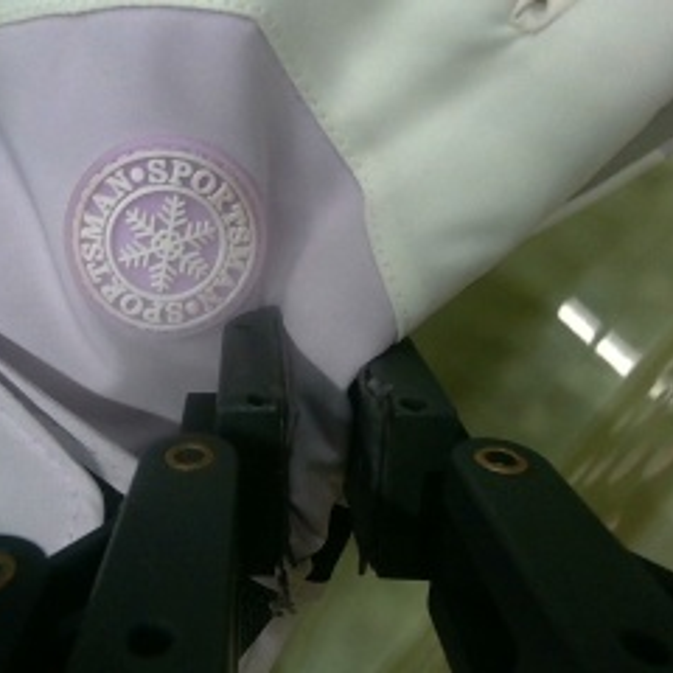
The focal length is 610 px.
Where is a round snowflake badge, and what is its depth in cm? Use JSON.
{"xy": [166, 236], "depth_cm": 9.1}
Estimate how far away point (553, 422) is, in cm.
14.9
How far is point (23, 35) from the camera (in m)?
0.093
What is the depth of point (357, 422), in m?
0.090
